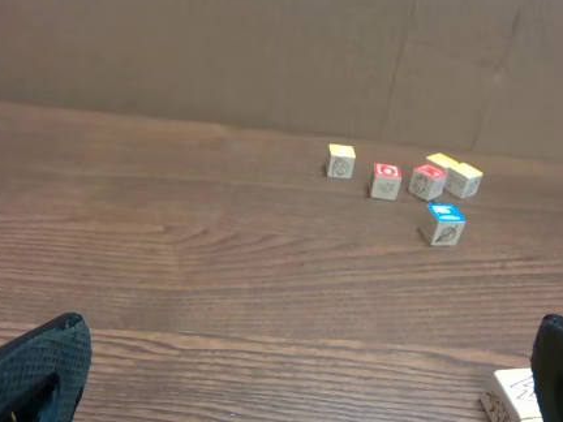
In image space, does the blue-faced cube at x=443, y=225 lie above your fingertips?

yes

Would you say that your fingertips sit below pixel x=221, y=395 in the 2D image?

no

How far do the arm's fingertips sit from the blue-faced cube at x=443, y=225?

0.340 m

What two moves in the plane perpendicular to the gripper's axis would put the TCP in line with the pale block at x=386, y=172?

right by 0.091 m, then down by 0.122 m

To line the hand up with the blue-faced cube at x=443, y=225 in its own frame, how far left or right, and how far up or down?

right by 0.134 m, then down by 0.140 m

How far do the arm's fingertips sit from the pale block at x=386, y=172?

0.396 m

